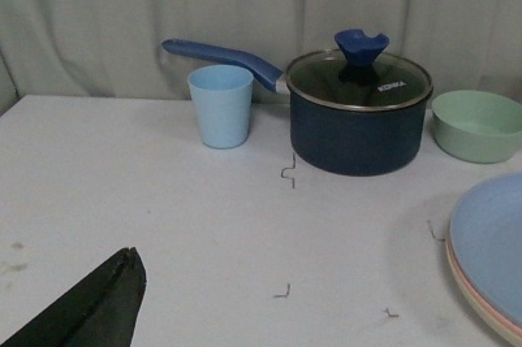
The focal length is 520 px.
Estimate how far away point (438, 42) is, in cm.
65.7
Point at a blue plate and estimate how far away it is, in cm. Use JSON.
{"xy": [518, 226], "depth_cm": 49.9}
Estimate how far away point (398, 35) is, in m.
0.658
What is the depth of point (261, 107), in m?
0.724
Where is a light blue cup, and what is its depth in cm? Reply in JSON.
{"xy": [220, 87], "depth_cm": 64.0}
